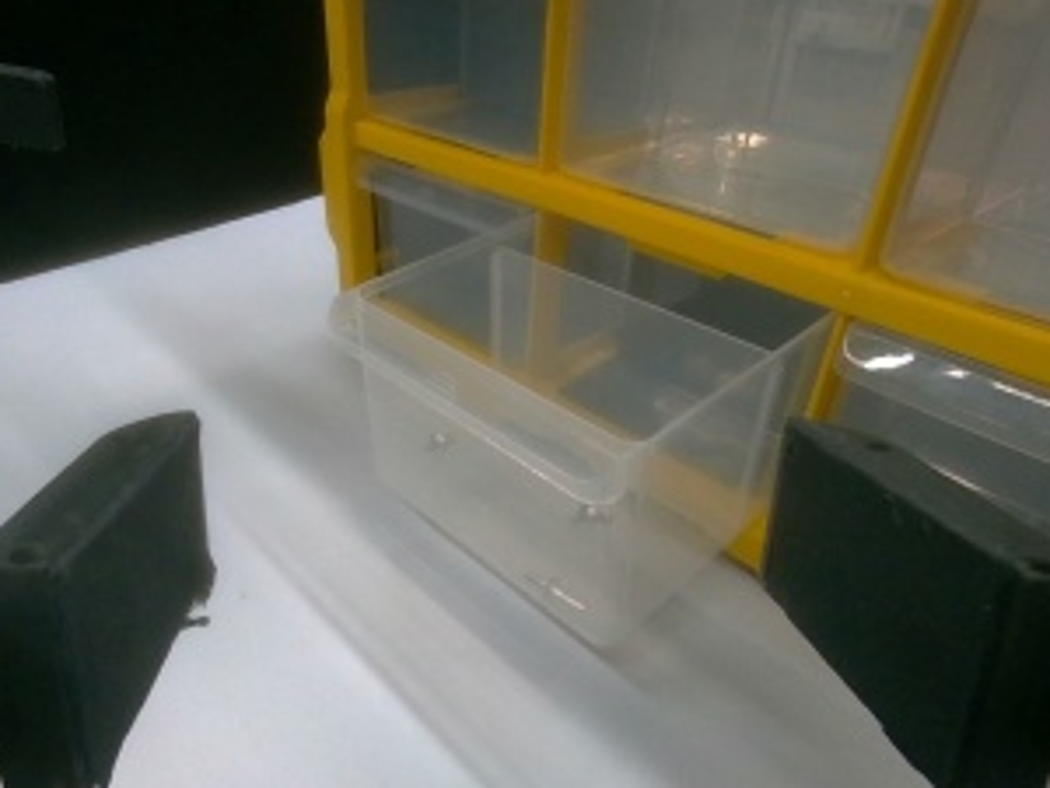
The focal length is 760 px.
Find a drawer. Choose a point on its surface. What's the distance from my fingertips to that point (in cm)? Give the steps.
Where the fingertips would meet: at (475, 447), depth ~ 11.2 cm
Drawer: at (568, 418), depth ~ 18.9 cm
Ahead = object depth - fingertip depth = 18.9 - 11.2 = 7.7 cm
Right of the fingertips ~ 2.9 cm
Down from the fingertips ~ -0.3 cm
Total distance = sqrt(ahead**2 + right**2 + down**2) = sqrt(7.7**2 + 2.9**2 + (-0.3)**2) = 8.2 cm
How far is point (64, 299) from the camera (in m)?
0.488
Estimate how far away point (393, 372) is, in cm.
22.5
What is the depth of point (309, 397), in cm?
38.8
